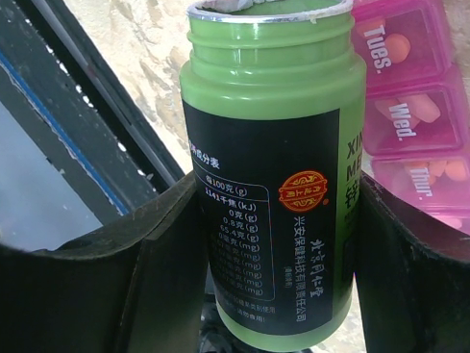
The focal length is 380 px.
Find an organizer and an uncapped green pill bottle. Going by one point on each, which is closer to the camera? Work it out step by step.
Organizer: at (426, 36), depth ≈ 11.8 cm
Uncapped green pill bottle: at (268, 141), depth ≈ 8.5 cm
Compare the depths: 8.5 < 11.8
Closer to the camera: uncapped green pill bottle
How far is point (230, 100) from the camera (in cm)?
8.3
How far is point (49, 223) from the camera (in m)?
0.432
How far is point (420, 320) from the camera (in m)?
0.072
